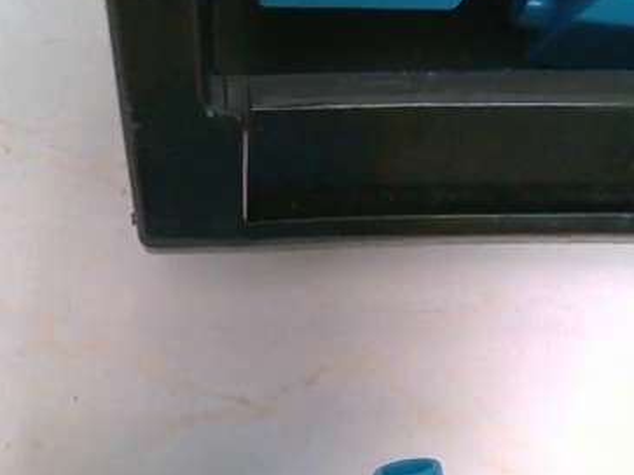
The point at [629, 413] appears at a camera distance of 13.7 cm.
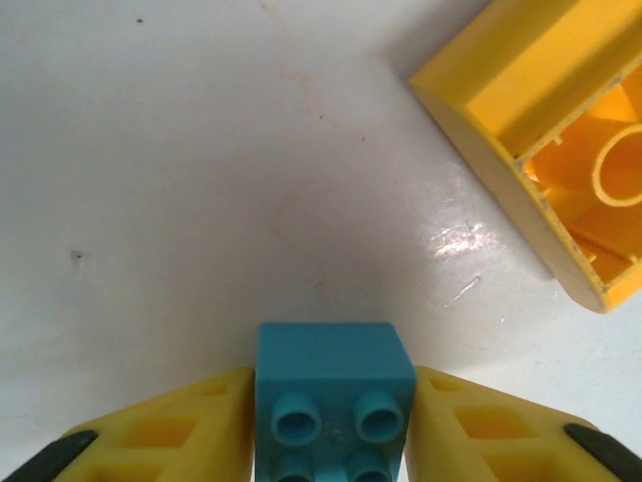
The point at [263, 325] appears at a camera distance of 8.9 cm.
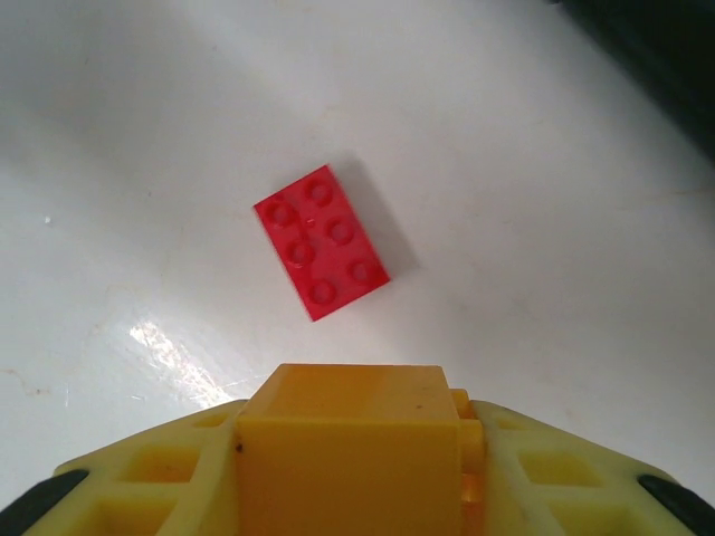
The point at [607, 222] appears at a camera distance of 16.3 cm.
